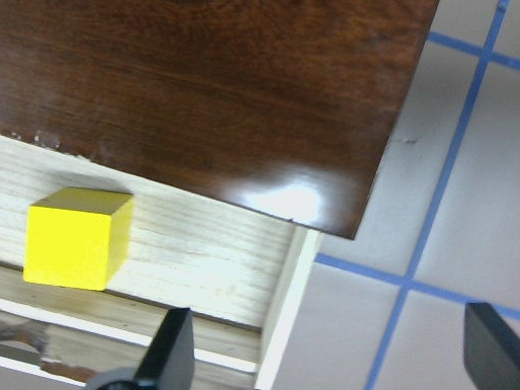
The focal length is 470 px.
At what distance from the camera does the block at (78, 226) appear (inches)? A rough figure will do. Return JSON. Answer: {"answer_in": 11}
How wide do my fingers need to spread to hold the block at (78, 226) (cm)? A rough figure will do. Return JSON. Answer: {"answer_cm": 6}
